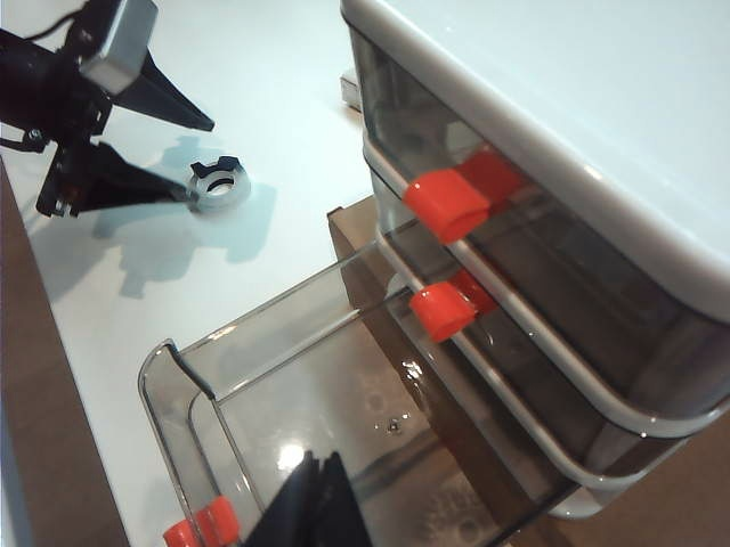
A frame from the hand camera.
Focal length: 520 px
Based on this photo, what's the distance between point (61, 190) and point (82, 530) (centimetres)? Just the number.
20.5

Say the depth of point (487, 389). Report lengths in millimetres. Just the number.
217

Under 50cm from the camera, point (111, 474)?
Yes

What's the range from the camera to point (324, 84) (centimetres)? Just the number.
50.6

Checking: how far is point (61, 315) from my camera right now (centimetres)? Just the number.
38.2

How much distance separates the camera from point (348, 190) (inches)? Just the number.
16.6

